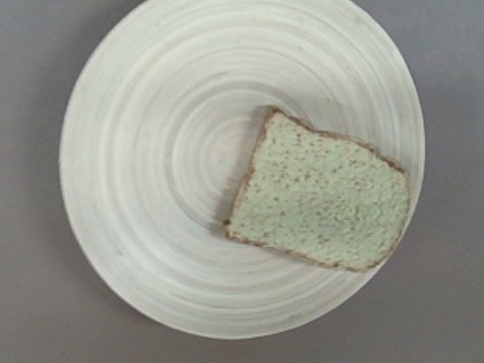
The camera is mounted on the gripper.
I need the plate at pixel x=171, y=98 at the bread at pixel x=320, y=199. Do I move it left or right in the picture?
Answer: Right.
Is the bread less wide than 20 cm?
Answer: Yes.
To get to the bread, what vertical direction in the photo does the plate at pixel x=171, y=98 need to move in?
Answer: Down.
